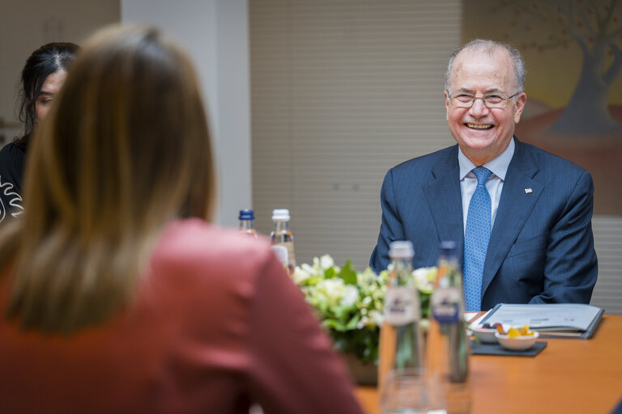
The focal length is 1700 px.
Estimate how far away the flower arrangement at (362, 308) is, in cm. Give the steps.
Edge pixels: (293, 279), (435, 279)
Physical span ≈ 21.2 cm
Span in pixels = 435 − 293 = 142 px
Depth = focal length × physical span / span in pixels = 1700 × 21.2 / 142 = 253.8 cm
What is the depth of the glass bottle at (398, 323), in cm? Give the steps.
Edge pixels: (401, 240), (401, 369)
Physical span ≈ 17.2 cm
Span in pixels = 369 − 240 = 129 px
Depth = focal length × physical span / span in pixels = 1700 × 17.2 / 129 = 226.7 cm
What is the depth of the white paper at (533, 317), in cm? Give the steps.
Edge pixels: (483, 317), (597, 317)
Physical span ≈ 18.9 cm
Span in pixels = 597 − 483 = 114 px
Depth = focal length × physical span / span in pixels = 1700 × 18.9 / 114 = 281.8 cm
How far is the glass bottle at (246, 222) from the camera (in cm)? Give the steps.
Edge pixels: (245, 209), (249, 235)
Physical span ≈ 4.3 cm
Span in pixels = √((249 − 245)² + (235 − 209)²) = 26 px
Depth = focal length × physical span / span in pixels = 1700 × 4.3 / 26 = 281.2 cm
